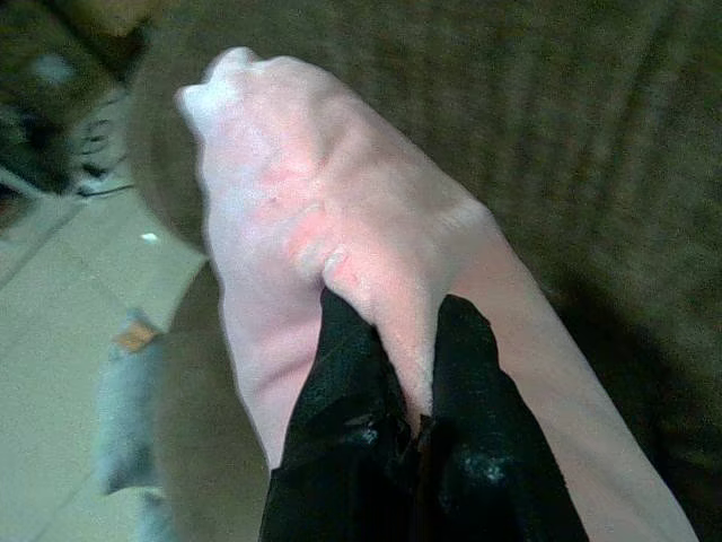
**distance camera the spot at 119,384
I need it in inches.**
26.4

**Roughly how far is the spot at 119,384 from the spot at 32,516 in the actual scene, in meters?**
0.633

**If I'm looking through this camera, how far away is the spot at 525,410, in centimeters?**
6.2

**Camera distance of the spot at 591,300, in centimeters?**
42.2

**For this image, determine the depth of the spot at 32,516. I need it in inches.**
40.2

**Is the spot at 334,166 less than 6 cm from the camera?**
No

